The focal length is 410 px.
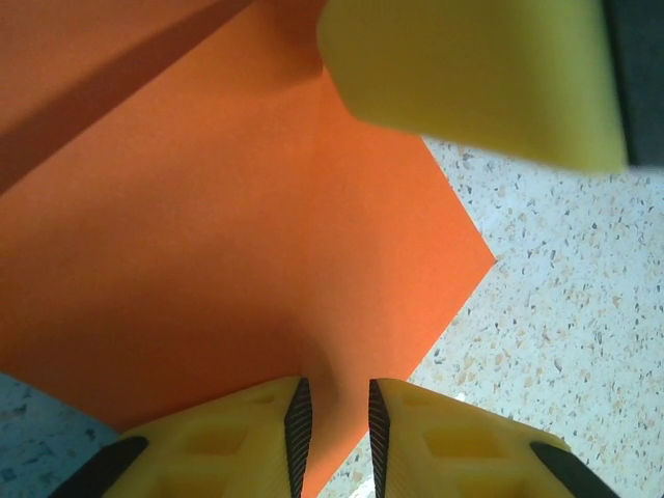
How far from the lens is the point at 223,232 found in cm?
8.2

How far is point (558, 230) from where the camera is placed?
13.7 centimetres

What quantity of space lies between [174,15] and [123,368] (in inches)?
2.62

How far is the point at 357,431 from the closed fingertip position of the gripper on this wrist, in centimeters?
1.7

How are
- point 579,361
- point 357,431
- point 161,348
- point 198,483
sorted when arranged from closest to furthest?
point 198,483 < point 161,348 < point 357,431 < point 579,361

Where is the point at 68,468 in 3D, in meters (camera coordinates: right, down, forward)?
(-0.048, 0.040, 0.073)

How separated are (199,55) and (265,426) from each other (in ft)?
0.23

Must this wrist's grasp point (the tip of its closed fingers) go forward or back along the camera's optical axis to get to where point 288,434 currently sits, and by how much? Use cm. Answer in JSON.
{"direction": "back", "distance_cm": 2.1}

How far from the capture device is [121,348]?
0.07 meters

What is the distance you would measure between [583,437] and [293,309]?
5.37 inches

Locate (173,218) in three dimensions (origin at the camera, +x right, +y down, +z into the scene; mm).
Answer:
(-30, -6, 77)

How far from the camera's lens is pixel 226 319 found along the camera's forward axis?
0.08 meters

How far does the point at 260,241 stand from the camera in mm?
87

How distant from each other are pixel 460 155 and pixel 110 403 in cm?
10.2

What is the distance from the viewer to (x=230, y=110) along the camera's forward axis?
81 millimetres

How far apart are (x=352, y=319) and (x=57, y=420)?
63 mm

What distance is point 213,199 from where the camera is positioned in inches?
3.18

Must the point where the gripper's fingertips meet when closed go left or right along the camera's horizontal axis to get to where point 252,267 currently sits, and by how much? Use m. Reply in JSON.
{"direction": "left", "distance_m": 0.018}

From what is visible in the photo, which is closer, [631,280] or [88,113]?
[88,113]

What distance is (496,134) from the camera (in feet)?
0.14

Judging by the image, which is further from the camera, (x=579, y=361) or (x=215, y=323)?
(x=579, y=361)

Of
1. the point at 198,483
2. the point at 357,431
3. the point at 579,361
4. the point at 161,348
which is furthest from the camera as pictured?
the point at 579,361

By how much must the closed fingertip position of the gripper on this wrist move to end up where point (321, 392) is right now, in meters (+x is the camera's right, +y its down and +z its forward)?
(-0.004, 0.000, 0.004)

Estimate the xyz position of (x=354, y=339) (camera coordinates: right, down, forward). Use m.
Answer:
(0.006, 0.023, 0.101)

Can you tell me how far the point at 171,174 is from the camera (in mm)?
76

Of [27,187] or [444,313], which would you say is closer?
[27,187]

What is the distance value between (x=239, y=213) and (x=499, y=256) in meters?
0.08
